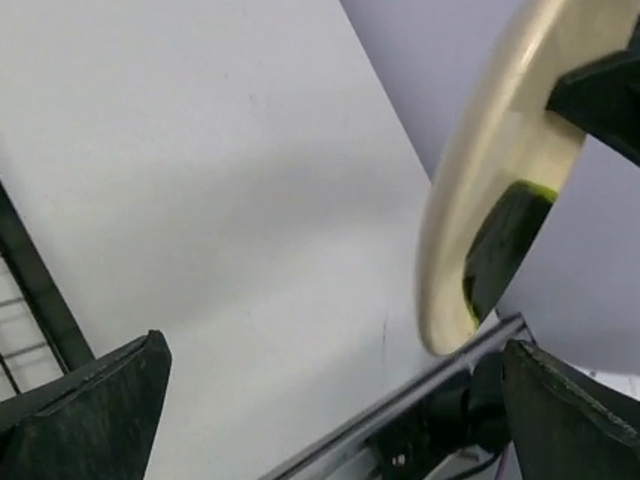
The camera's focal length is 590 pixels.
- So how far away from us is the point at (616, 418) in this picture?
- ~87 millimetres
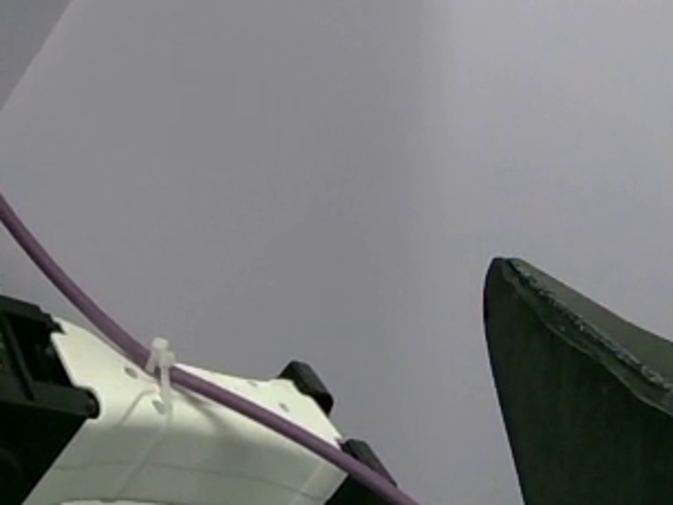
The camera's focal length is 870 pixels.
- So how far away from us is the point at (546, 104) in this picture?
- ~922 millimetres
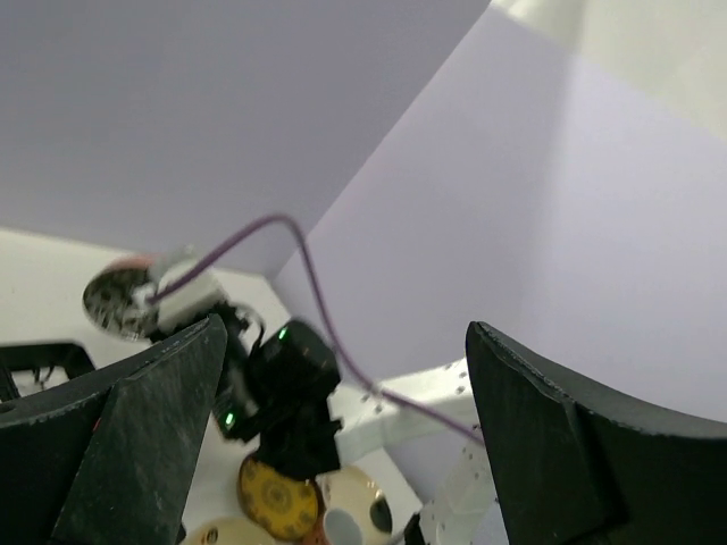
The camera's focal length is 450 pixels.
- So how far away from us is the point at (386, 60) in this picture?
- ~947 millimetres
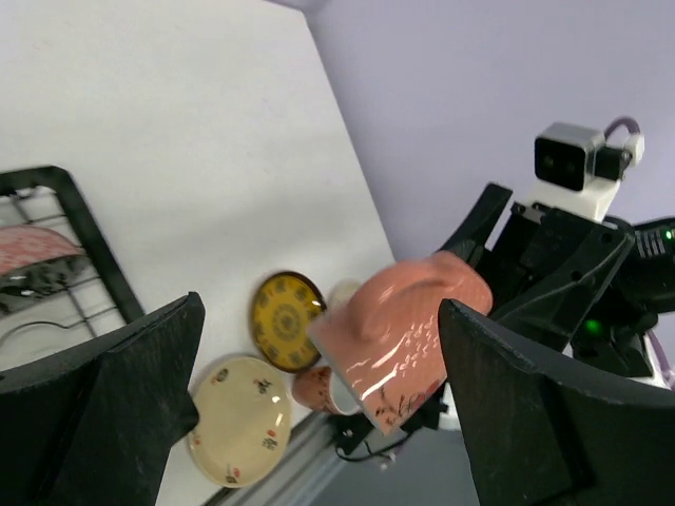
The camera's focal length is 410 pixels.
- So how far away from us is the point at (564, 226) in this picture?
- ~298 millimetres
